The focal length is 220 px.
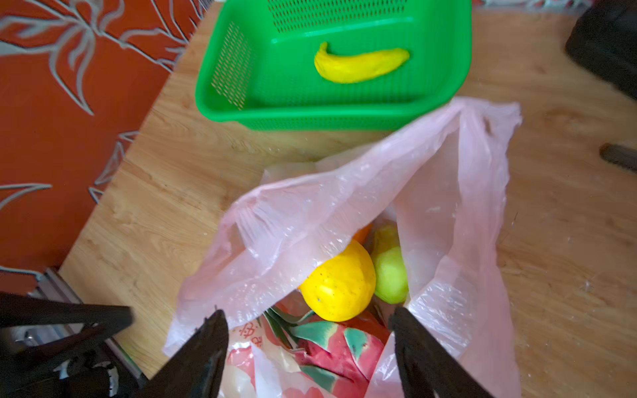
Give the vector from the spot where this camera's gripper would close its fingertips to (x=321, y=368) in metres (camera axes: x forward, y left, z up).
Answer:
(0.120, -0.012, -0.109)

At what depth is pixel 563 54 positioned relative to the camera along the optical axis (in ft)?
0.975

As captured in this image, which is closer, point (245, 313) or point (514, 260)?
point (245, 313)

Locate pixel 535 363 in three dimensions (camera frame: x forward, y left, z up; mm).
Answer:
(227, -229, -163)

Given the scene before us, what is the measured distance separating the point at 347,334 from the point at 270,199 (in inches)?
5.56

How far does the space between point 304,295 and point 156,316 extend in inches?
12.26

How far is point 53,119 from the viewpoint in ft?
1.441

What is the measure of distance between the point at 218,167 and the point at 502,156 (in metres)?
0.412

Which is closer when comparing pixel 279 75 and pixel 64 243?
pixel 279 75

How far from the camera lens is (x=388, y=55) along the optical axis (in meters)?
0.340

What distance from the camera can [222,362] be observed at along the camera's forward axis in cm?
8.8

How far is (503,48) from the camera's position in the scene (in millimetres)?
324

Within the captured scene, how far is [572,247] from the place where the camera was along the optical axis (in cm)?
24.3

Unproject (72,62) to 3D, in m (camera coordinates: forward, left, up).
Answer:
(0.437, 0.470, 0.239)

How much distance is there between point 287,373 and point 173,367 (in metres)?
0.184

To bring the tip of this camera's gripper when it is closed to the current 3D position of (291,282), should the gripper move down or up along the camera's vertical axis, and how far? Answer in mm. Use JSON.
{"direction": "down", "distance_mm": 24}

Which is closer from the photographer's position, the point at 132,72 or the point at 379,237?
the point at 379,237

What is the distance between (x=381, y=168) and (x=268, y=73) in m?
0.370

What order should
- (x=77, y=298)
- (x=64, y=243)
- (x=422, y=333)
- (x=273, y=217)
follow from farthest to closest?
(x=64, y=243) → (x=77, y=298) → (x=273, y=217) → (x=422, y=333)

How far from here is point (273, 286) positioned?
0.204 m

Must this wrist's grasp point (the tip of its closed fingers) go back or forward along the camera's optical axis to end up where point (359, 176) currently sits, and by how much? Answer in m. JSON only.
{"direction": "forward", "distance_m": 0.078}

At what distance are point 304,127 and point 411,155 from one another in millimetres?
236

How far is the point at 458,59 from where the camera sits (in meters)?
0.239

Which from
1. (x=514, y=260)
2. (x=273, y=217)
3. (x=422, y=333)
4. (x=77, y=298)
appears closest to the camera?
(x=422, y=333)

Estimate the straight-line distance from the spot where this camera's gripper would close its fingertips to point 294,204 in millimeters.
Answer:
107

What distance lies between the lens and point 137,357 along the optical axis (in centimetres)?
36.5

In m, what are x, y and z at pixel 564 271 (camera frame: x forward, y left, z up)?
(0.240, -0.273, -0.079)
